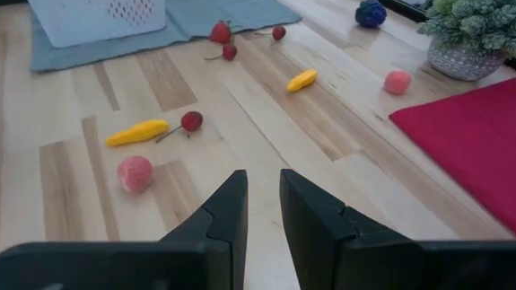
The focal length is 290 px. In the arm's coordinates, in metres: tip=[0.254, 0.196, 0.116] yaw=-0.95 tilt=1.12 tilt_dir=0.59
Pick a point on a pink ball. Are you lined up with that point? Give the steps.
Pink ball: at (136, 168)
Where the gripper would land if lowered vertically: (235, 288)
Offset right in the image ≈ -0.087 m
Offset up in the image ≈ 0.086 m
Image right, in the arm's axes = (cos(yaw), sin(yaw)) = (cos(-0.95), sin(-0.95)) = (0.582, -0.813)
Image up, in the arm's axes = (-sin(yaw), cos(yaw)) = (0.813, 0.582)
Move = offset right × image right + offset up × image up = -0.087 × (0.582, -0.813) + 0.086 × (0.813, 0.582) = (0.019, 0.121) m
New position = tip + move = (0.254, 0.196) + (0.019, 0.121) = (0.273, 0.317) m
Length of the move = √(0.019² + 0.121²) = 0.122 m
Lined up (within 0.02 m)? 0.122 ≥ 0.02, so no
